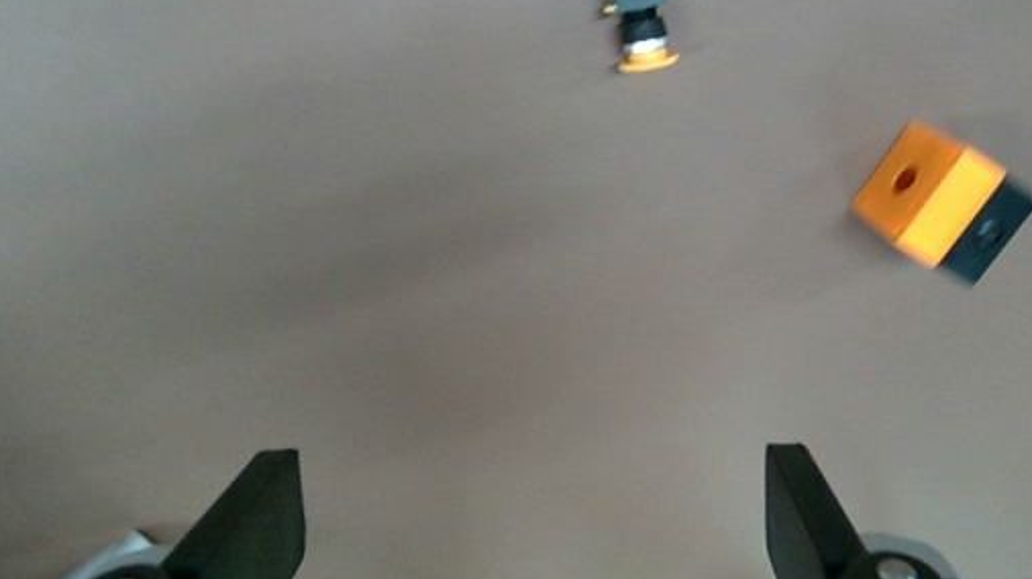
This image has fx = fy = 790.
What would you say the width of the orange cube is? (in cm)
9.5cm
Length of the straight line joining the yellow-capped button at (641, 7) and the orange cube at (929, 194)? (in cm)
21.3cm
